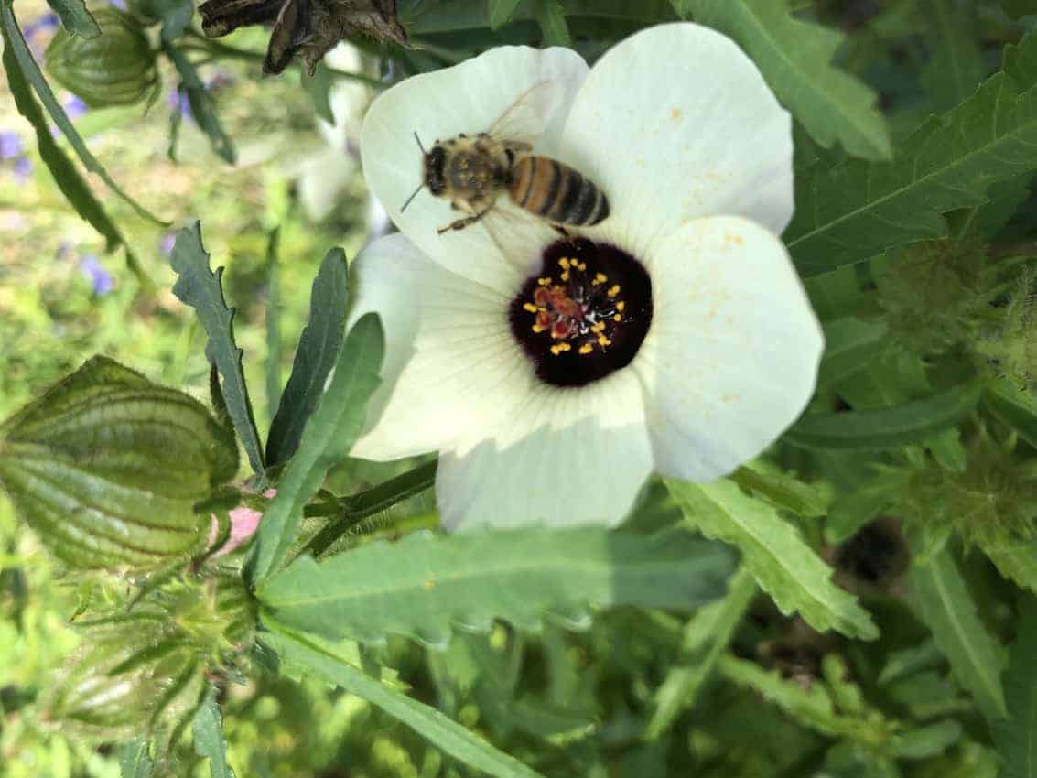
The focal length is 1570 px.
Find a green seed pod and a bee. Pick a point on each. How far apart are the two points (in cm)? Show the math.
Green seed pod: at (104, 61), depth ~ 15.0 cm
Bee: at (507, 174), depth ~ 11.8 cm
Gap in the image plane ~ 4.1 cm
Depth gap = 15.0 - 11.8 = 3.2 cm
Distance = sqrt(gap in the image plane**2 + depth gap**2) = sqrt(4.1**2 + 3.2**2) = 5.2 cm
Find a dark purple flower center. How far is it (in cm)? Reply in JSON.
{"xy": [582, 311], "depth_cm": 12.4}
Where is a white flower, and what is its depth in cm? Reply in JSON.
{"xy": [663, 219], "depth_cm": 11.4}
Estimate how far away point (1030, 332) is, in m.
0.121
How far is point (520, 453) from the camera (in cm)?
11.4
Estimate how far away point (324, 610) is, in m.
0.108
